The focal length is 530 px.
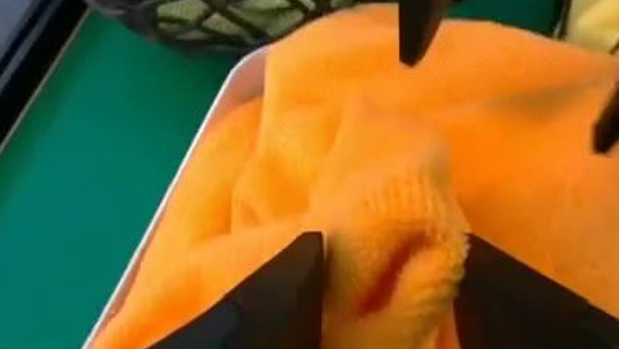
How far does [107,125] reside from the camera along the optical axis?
0.975 ft

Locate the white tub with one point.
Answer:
(248, 79)

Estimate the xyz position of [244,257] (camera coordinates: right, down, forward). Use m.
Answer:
(-0.015, 0.019, 0.121)

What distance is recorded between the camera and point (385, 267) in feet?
0.32

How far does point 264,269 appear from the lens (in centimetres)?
8.7

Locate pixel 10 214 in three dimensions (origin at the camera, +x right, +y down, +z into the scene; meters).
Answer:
(-0.156, 0.021, 0.277)

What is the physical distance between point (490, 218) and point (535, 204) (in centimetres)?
1.3

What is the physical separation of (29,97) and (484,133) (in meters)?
0.27

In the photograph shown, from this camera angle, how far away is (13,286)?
0.26 meters

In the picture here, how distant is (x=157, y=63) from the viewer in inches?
12.27

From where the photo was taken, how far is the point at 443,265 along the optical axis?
0.10 meters

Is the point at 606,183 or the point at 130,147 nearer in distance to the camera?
the point at 606,183

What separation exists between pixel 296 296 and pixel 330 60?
0.308 feet

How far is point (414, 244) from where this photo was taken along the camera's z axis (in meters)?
0.10

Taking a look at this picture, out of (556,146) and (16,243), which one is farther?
(16,243)

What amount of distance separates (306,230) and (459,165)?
0.164 ft

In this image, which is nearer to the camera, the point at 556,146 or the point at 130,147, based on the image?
the point at 556,146

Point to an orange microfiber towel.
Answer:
(564,181)

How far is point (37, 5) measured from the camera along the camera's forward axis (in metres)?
0.33
